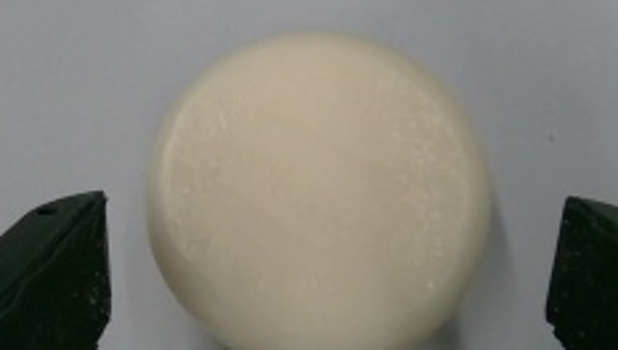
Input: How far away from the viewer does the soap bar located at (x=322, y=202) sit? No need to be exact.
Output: Its depth is about 4 inches.
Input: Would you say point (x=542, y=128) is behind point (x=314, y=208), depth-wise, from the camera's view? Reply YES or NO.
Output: YES
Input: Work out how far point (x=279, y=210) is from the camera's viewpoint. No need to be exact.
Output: Point (x=279, y=210) sits about 4 inches away.
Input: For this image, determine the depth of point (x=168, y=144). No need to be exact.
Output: Looks like 4 inches.
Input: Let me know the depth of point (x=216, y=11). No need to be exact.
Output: Roughly 6 inches.
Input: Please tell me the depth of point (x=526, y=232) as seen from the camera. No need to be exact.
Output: Around 5 inches.
